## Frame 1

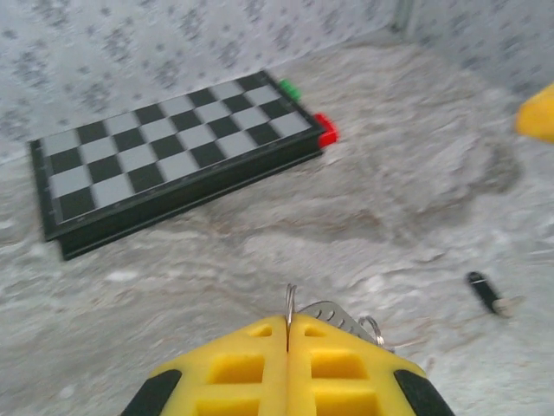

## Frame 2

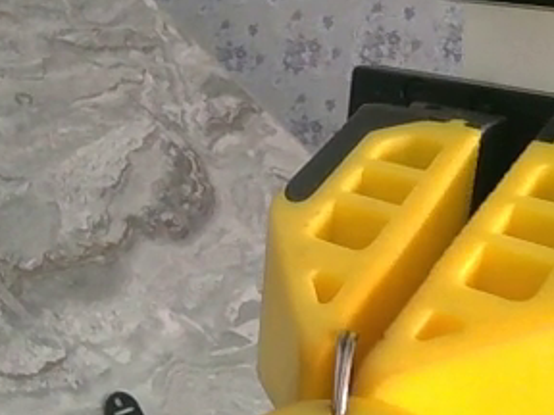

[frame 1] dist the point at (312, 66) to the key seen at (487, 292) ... 48.4 cm
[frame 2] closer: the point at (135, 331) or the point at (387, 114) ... the point at (387, 114)
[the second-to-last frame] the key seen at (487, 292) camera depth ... 35.3 cm
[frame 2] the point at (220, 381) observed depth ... 48.7 cm
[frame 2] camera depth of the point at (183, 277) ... 52.7 cm
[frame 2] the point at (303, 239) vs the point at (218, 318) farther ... the point at (218, 318)
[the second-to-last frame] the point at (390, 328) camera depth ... 33.2 cm
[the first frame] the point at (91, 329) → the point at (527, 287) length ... 45.2 cm
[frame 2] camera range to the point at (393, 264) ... 11.2 cm
